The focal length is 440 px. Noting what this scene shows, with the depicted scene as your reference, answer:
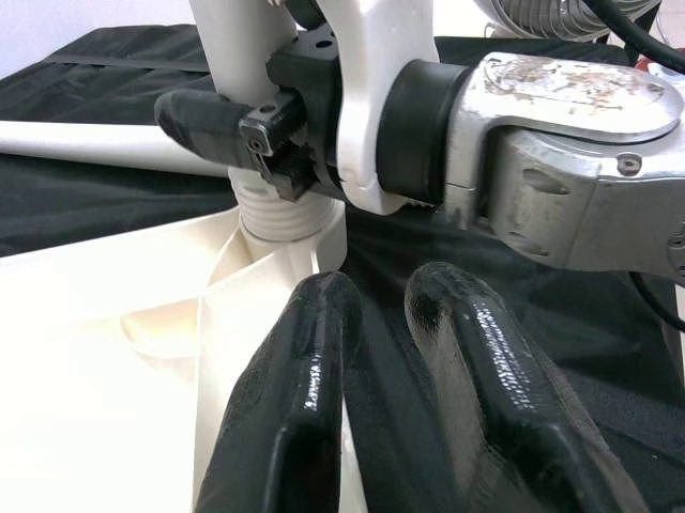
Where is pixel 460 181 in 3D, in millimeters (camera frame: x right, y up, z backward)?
(34, 22, -132)

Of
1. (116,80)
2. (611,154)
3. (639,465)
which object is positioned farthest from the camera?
(116,80)

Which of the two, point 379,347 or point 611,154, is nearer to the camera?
point 611,154

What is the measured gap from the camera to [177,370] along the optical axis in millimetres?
219

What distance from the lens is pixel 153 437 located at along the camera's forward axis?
0.200 meters

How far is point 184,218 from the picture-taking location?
1.001 ft

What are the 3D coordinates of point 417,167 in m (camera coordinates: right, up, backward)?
(0.021, 0.026, -0.132)

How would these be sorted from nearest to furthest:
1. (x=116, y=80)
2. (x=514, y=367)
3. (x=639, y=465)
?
(x=514, y=367), (x=639, y=465), (x=116, y=80)

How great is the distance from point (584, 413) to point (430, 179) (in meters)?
0.086

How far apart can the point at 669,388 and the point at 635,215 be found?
13.7 cm

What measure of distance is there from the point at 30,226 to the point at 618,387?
0.399 meters

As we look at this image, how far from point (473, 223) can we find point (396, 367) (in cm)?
10.2

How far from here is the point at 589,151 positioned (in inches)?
4.29

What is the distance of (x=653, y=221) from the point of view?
4.46 inches

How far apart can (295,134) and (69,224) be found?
25.6cm

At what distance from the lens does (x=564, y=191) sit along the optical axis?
11.3 centimetres

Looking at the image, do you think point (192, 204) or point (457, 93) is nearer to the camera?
point (457, 93)

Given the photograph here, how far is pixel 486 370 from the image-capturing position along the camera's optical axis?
6.3 cm

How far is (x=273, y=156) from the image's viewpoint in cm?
15.6

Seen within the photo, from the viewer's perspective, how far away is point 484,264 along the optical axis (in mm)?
259

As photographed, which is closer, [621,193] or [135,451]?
[621,193]

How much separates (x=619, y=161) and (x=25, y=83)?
0.569 m

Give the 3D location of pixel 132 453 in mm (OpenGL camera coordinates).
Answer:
(-97, -90, -196)
